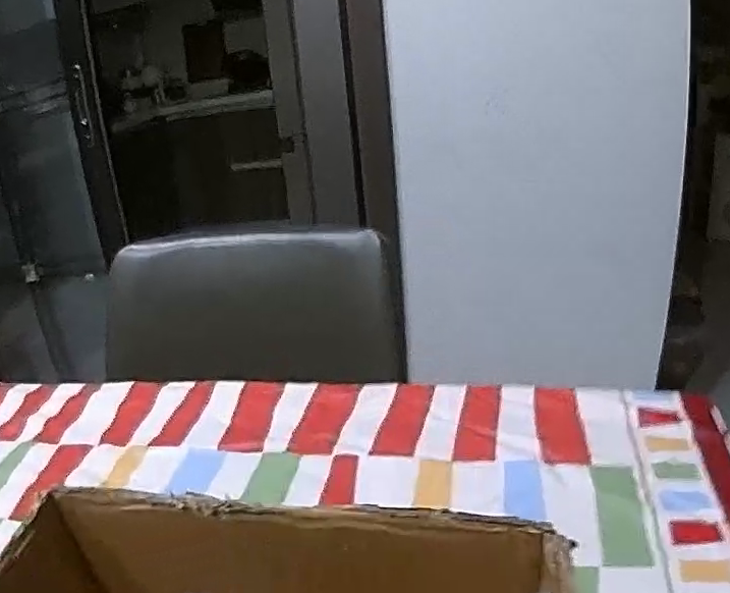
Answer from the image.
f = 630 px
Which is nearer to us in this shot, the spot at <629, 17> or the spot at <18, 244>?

spot at <629, 17>

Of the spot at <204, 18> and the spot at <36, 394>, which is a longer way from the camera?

spot at <204, 18>

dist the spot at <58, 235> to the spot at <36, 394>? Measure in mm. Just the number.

1137

